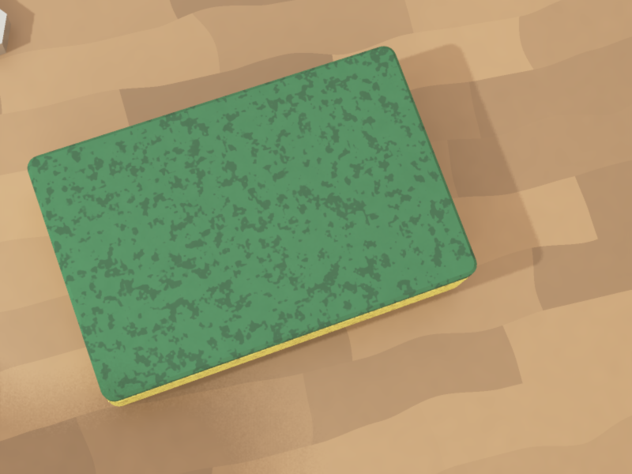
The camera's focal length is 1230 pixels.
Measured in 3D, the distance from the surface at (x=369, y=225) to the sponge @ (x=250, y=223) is 34 millimetres.
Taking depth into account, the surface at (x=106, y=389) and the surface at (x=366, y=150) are 98 millimetres apart.
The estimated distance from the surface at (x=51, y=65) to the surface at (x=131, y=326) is 91 millimetres.
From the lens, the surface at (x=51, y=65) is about 374 millimetres away.
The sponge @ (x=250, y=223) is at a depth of 344 millimetres.
